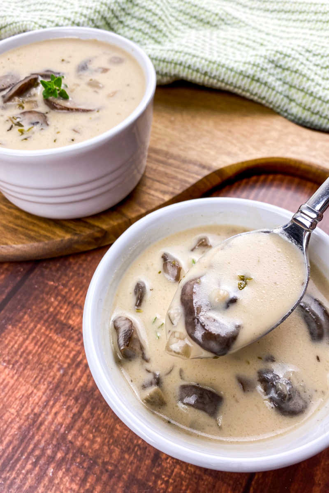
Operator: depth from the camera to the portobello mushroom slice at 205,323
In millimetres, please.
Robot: Maybe 239 millimetres.
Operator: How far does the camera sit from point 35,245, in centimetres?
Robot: 32.2 centimetres or so.
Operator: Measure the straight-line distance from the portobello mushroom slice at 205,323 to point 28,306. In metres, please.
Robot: ~0.107 metres
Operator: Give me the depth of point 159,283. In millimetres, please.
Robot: Its depth is about 270 millimetres.
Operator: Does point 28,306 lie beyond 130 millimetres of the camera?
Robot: yes
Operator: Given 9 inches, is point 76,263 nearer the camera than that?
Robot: no
